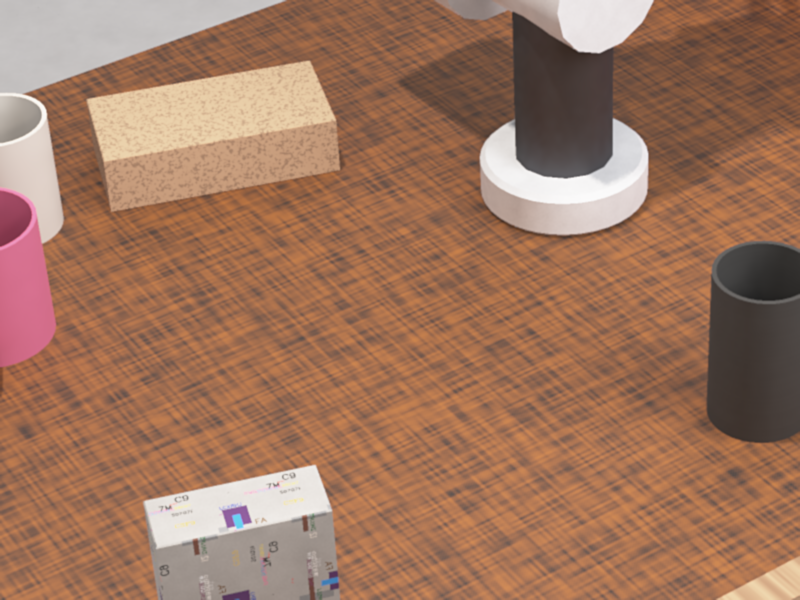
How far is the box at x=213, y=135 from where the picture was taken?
1.73 meters
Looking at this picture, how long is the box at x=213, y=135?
0.18 meters
